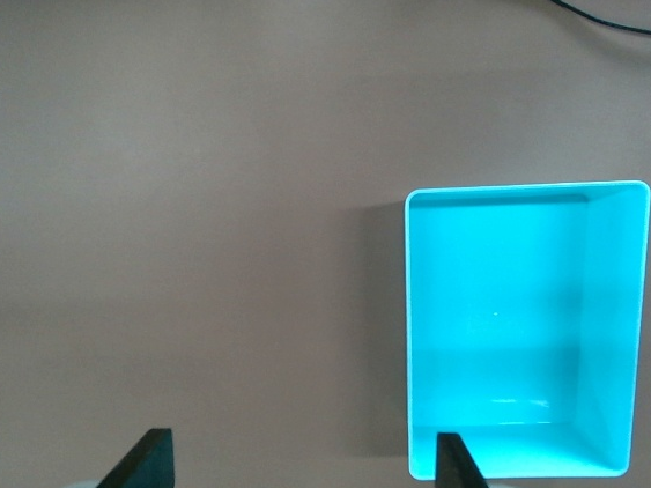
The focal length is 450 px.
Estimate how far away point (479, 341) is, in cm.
57.1
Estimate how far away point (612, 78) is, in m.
0.512
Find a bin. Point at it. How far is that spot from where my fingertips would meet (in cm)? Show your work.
Where the fingertips would meet: at (308, 439), depth ~ 16.4 cm
Bin: at (525, 189), depth ~ 43.5 cm
Ahead = object depth - fingertip depth = 43.5 - 16.4 = 27.1 cm
Right of the fingertips ~ 19.4 cm
Down from the fingertips ~ -14.6 cm
Straight-line distance = sqrt(ahead**2 + right**2 + down**2) = sqrt(27.1**2 + 19.4**2 + (-14.6)**2) = 36.4 cm
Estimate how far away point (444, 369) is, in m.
0.579
